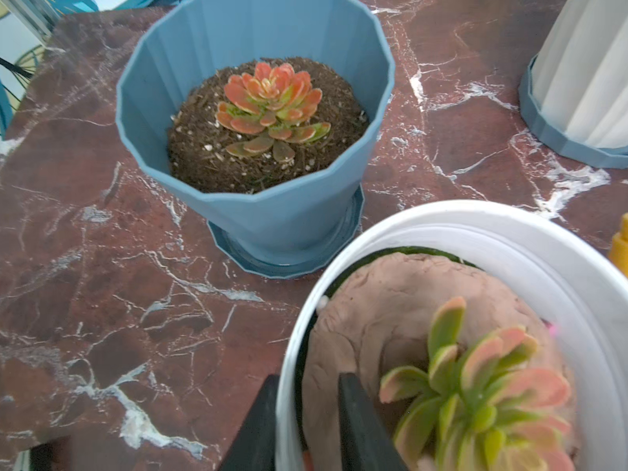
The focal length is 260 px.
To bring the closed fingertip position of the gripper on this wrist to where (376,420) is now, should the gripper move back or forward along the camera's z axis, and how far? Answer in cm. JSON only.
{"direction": "back", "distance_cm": 2.5}

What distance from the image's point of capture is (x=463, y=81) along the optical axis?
10.97 inches

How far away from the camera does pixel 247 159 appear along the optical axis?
0.15 meters

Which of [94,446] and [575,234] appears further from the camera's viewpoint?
[575,234]

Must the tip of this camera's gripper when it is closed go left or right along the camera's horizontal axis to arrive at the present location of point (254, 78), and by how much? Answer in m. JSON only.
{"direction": "left", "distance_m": 0.031}

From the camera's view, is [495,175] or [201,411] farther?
[495,175]

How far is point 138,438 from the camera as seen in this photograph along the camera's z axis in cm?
19.0

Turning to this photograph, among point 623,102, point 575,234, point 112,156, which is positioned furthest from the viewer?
point 112,156

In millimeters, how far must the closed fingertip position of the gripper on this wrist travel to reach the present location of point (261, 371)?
121

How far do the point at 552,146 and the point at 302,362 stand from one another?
290 millimetres

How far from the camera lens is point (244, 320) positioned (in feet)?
0.70

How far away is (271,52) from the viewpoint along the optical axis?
0.18m

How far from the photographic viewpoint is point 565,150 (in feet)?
0.78

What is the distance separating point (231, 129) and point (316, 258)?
0.374 ft

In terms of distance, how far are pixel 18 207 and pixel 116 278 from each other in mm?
141

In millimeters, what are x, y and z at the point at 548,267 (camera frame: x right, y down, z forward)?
(86, 11, 98)

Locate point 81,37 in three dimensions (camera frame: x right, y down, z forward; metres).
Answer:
(-0.308, -0.245, 0.342)

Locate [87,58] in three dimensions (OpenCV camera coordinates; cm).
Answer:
(-28.6, -20.9, 32.7)

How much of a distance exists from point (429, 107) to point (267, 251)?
0.703 feet

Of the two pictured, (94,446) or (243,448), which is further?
(94,446)

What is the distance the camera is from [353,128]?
157mm

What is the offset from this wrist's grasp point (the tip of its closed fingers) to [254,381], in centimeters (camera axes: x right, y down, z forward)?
(-4.3, 5.3, 10.2)

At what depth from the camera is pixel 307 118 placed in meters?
0.15

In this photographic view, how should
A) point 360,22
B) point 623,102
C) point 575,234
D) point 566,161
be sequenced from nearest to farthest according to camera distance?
point 360,22, point 623,102, point 575,234, point 566,161

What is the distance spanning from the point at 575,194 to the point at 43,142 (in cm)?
53.2

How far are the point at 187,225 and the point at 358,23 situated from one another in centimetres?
19.9

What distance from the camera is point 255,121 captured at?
0.15 m
